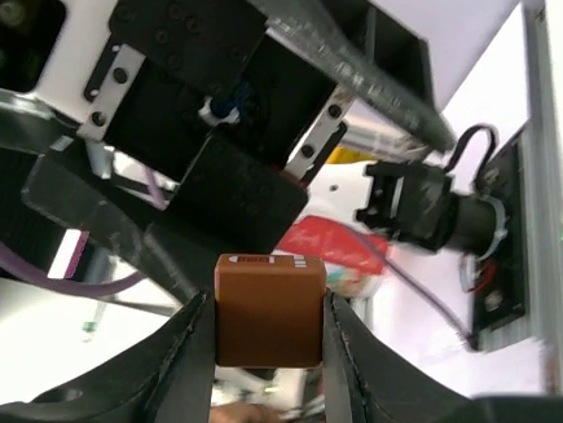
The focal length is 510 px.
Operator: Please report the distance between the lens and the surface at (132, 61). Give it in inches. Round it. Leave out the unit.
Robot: 8
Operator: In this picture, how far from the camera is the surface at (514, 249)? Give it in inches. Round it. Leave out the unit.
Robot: 19
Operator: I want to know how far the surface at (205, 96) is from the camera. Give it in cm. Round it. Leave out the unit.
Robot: 21
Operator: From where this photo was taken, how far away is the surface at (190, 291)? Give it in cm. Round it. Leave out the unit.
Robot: 17
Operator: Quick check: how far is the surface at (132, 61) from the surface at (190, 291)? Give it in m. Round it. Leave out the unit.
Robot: 0.09
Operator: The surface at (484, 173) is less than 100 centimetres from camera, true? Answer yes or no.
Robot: Yes.
